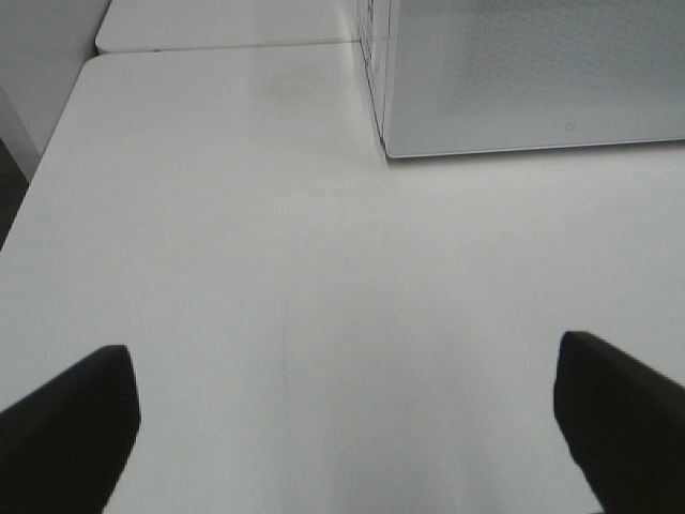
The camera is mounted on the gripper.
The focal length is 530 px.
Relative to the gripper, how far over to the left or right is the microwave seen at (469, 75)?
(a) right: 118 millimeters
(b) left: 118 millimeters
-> (a) right: 118 millimeters
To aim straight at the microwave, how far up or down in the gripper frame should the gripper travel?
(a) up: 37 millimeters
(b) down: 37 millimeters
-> (a) up: 37 millimeters
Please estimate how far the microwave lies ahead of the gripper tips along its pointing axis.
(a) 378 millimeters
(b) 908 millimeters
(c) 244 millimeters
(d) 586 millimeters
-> (a) 378 millimeters
